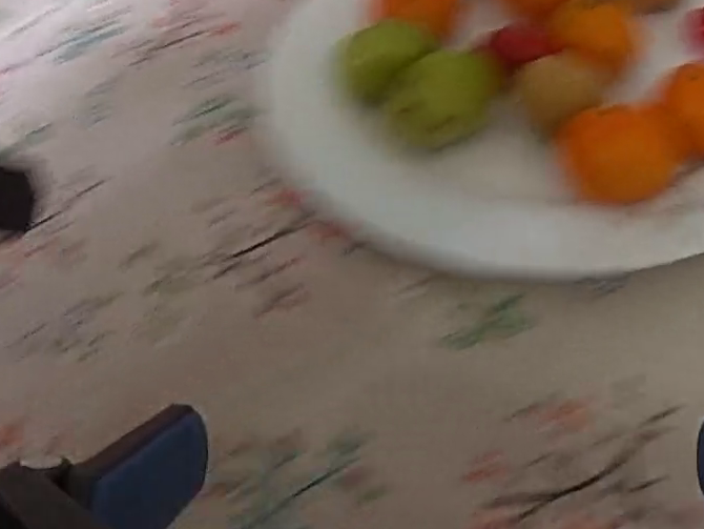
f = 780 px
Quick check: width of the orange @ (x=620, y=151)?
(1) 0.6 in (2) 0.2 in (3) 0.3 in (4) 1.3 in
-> 4
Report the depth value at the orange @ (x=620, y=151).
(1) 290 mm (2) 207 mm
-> 2
